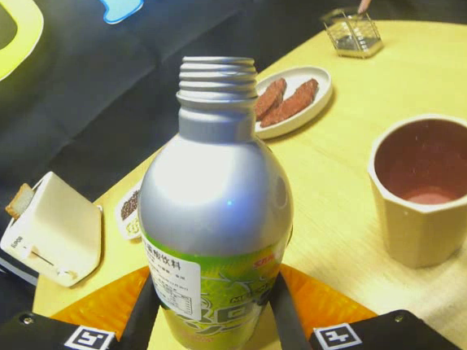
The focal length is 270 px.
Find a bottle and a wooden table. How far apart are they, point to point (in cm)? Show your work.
Bottle: pixel (214, 210), depth ≈ 8.2 cm
Wooden table: pixel (419, 299), depth ≈ 13.6 cm
Offset across the image ≈ 19.4 cm
Depth offset = 13.6 - 8.2 = 5.4 cm
Distance = sqrt(offset across the image^2 + depth offset^2) = sqrt(19.4^2 + 5.4^2) = 20.1 cm
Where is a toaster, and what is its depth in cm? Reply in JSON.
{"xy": [57, 230], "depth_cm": 33.7}
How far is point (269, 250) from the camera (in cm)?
9.2
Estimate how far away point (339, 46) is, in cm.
47.4
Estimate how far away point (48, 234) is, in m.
0.324
